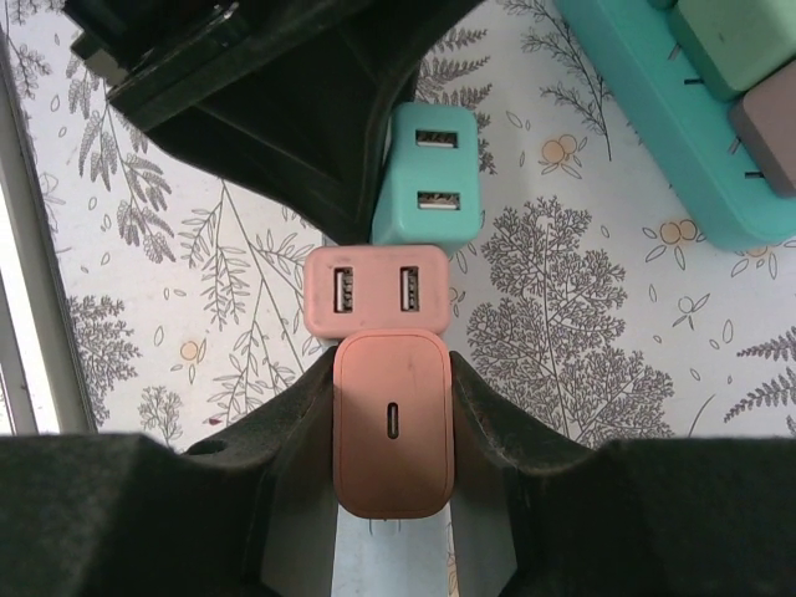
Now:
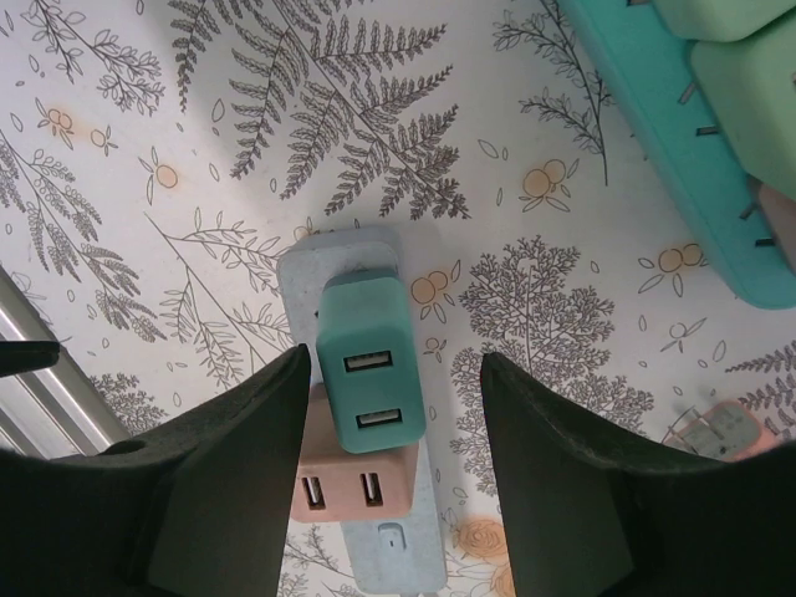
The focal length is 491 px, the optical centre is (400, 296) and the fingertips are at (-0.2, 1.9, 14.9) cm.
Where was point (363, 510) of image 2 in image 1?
[395, 315]
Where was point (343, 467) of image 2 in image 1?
[382, 255]
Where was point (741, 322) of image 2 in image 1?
[744, 301]
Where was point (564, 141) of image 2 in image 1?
[574, 122]
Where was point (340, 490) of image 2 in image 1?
[373, 287]
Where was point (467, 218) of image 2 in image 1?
[493, 173]
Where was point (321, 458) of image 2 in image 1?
[358, 244]
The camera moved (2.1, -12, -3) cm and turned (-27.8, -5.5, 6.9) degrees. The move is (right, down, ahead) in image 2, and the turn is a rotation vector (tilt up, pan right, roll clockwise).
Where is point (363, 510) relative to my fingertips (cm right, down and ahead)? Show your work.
In image 1: (395, 315)
Lens distortion: small
Without the rotation = (395, 315) rotated by (27.8, 5.5, -6.9) degrees = (432, 58)
Shift in y = 58 − 510 = -452 px
Pixels from centre = 58 − 296 = -238 px
Depth = (focal length × move down − pixels from centre × move ahead) ÷ shift = (491 × (-12) − (-238) × (-3)) ÷ (-452) = (-5892 − 714) ÷ (-452) = -6606 ÷ (-452) = 14.6 cm
Right of the camera = (x − centre x) × depth ÷ focal length = (363 − 400) × 14.6 ÷ 491 = -1.1 cm
Down from the camera = (y − centre y) × depth ÷ focal length = (510 − 296) × 14.6 ÷ 491 = 6.4 cm
Offset = (right, down, depth) − fingertips = (-1.1, 6.4, 14.6) − (-0.2, 1.9, 14.9) = (-0.9, 4.5, -0.3) cm
Is that point where the fingertips would close? no
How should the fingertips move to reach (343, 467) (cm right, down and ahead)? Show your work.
In image 1: (382, 255)
Lens distortion: small
Without the rotation = (382, 255) rotated by (27.8, 5.5, -6.9) degrees = (409, -17)
Shift in y = -17 − 467 = -484 px
Pixels from centre = -17 − 296 = -313 px
Depth = (focal length × move down − pixels from centre × move ahead) ÷ shift = (491 × (-12) − (-313) × (-3)) ÷ (-484) = (-5892 − 939) ÷ (-484) = -6831 ÷ (-484) = 14.1 cm
Right of the camera = (x − centre x) × depth ÷ focal length = (343 − 400) × 14.1 ÷ 491 = -1.6 cm
Down from the camera = (y − centre y) × depth ÷ focal length = (467 − 296) × 14.1 ÷ 491 = 4.9 cm
Offset = (right, down, depth) − fingertips = (-1.6, 4.9, 14.1) − (-0.2, 1.9, 14.9) = (-1.4, 3.0, -0.8) cm
Is that point where the fingertips would close? maybe
